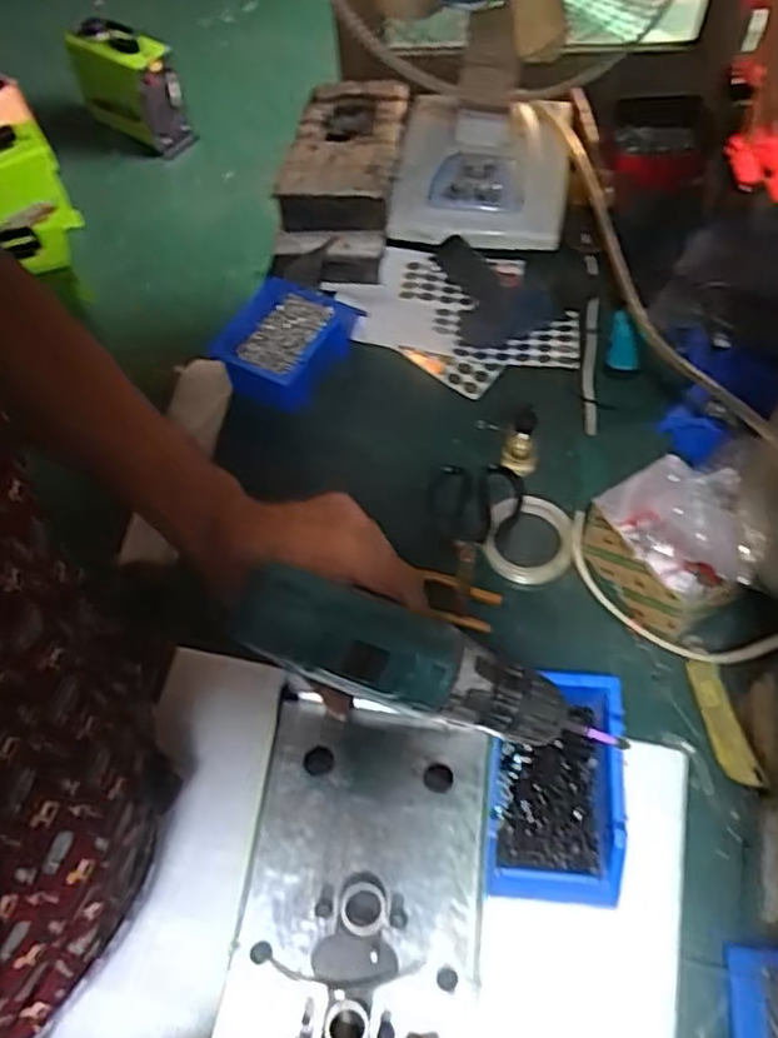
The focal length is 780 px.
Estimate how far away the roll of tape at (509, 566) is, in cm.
84.5
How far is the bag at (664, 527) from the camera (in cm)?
75.9
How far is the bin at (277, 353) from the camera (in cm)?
95.7
